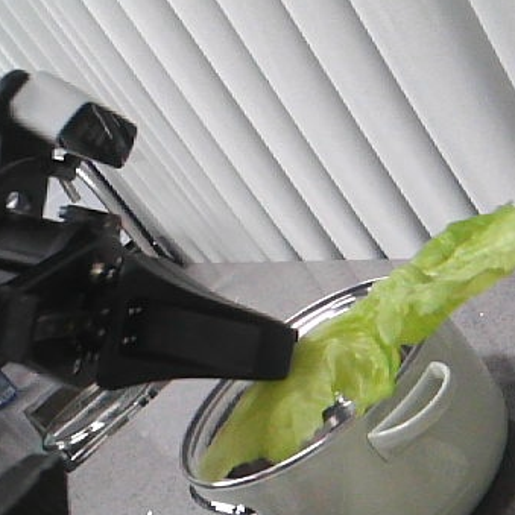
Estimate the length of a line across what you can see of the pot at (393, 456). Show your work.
Physical size ≈ 22.7 cm
Edges: (202, 508), (506, 427)
Apparent size = √((506 − 202)² + (508 − 427)²) = 315 px
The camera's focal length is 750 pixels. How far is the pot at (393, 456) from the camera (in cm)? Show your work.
Distance = focal length × physical size ÷ apparent size = 750 × 22.7 ÷ 315 = 54.0 cm
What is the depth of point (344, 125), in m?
0.905
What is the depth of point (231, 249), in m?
1.467
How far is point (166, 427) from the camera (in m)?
1.078
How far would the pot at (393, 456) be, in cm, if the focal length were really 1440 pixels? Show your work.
Distance = focal length × physical size ÷ apparent size = 1440 × 22.7 ÷ 315 = 103.8 cm
